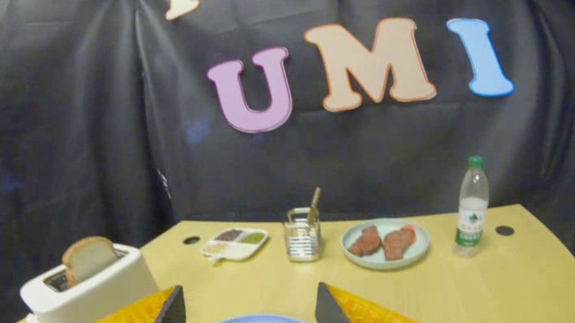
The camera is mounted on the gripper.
how far the white toaster @ (x=97, y=297) from the point at (x=323, y=213)
(in cm)
Answer:
roughly 77.6 cm
which of the pale green plate @ (x=377, y=263) and the small white divided tray @ (x=235, y=243) does the camera see from farther away
Answer:
The small white divided tray is the farther one.
How far is the white toaster @ (x=97, y=297) from where the picture was taken? (in cm)
Answer:
Its depth is about 23.1 cm.
what is distance of the point at (x=167, y=226) to the camera
(in cm)
Answer:
103.9 cm.
Judging from the image, how far is the small white divided tray @ (x=235, y=243) from the pale green plate @ (x=377, y=263)? (in cm)
Answer:
roughly 37.3 cm
Camera distance of the point at (x=395, y=196)? (in cm)
Answer:
Roughly 82.7 cm from the viewpoint.
How far from the camera would you say the point at (x=192, y=188) is? (in cm)
Answer:
Roughly 104.3 cm.
Need depth of the point at (x=364, y=12) from the camera. (in cm)
Answer:
That's 72.8 cm.
